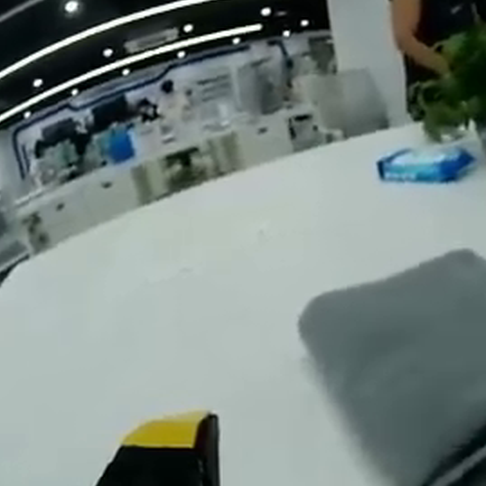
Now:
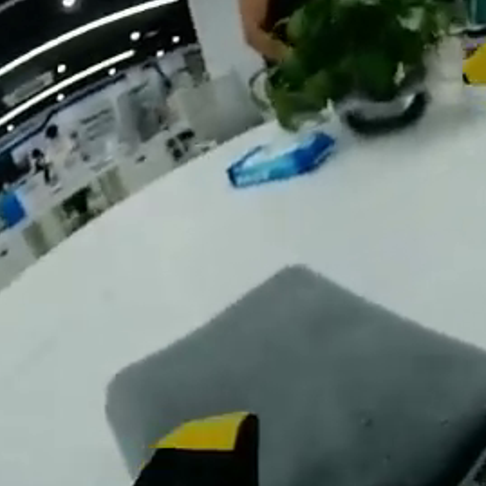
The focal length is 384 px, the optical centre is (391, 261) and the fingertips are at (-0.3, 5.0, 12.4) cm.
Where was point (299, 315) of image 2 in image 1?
[471, 281]
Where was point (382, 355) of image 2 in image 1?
out of view
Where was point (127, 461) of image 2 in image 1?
[322, 368]
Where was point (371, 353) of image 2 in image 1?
out of view
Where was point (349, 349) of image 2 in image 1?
out of view
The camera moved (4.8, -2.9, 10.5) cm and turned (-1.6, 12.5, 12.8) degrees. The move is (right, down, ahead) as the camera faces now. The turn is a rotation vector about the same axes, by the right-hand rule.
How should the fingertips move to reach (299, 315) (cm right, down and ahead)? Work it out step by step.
In image 1: (471, 281)
Lens distortion: small
With the camera's turn undone = (471, 281) rotated by (1.6, -12.5, -12.8) degrees = (388, 261)
Disparity in x = 388 - 299 = 89 px
Pixels from centre = 388 - 391 = -3 px
Depth = (focal length × move right - pixels from centre × move ahead) / disparity = (384 × 4.8 - (-3) × 10.5) / 89 = (1843.2 - (-31.5)) / 89 = 1874.7 / 89 = 21.1 cm
Right of the camera ≈ -5.2 cm
Down from the camera ≈ 3.0 cm
Offset = (right, down, depth) - fingertips = (-5.2, 3.0, 21.1) - (-0.3, 5.0, 12.4) = (-4.9, -2.0, 8.7) cm
Would closing now pinch that exact spot? no
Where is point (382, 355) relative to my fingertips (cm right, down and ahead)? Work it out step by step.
In image 1: out of view, so can't triangulate
Depth by eye ≈ 17.1 cm
Right of the camera = (x - centre x) × depth / focal length = (382 - 391) × 17.1 / 384 = -0.4 cm
Down from the camera = (y - centre y) × depth / focal length = (355 - 261) × 17.1 / 384 = 4.2 cm
Offset = (right, down, depth) - fingertips = (-0.4, 4.2, 17.1) - (-0.3, 5.0, 12.4) = (-0.1, -0.8, 4.7) cm
Would closing now pinch that exact spot? no
